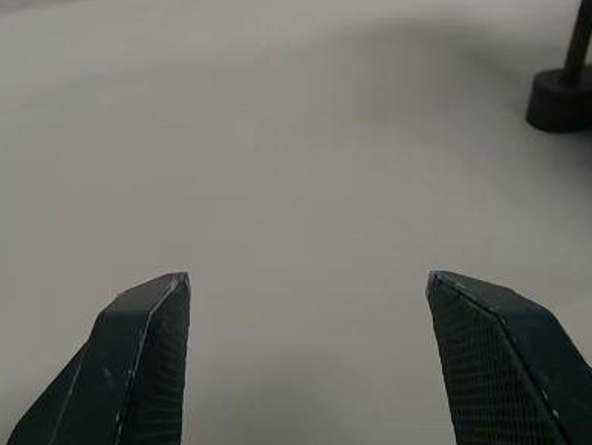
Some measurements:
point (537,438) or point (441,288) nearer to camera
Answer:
Point (537,438).
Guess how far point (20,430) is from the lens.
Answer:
About 6.3 cm.
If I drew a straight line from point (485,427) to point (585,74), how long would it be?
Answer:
About 22.5 cm.
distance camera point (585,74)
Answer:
About 26.3 cm.
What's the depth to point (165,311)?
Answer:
About 8.2 cm.
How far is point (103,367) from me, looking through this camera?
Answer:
About 6.8 cm.
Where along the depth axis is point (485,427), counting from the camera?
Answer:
About 8.0 cm.
